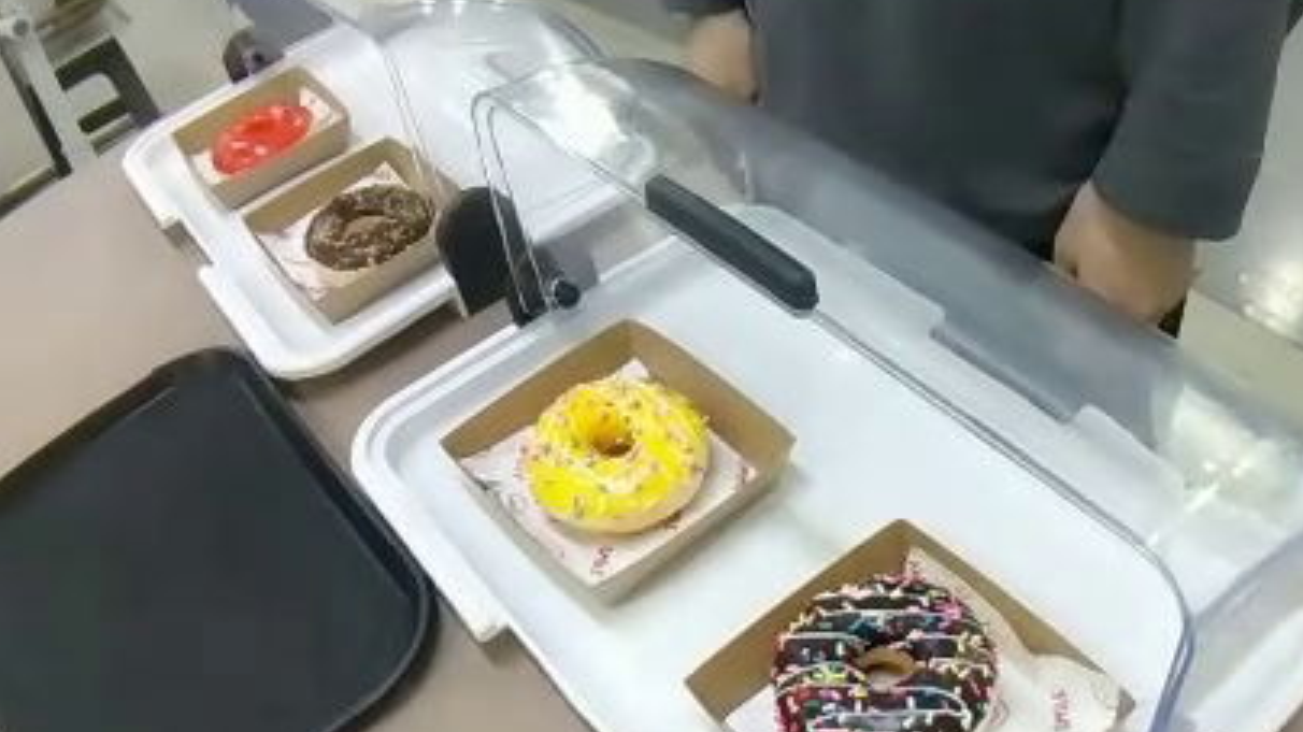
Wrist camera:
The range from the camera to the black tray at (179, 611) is 22.9 inches.
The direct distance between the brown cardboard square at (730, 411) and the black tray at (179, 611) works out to 12.7 inches.
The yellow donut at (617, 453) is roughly 3.6 inches across.
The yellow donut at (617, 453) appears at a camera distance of 23.5 inches.
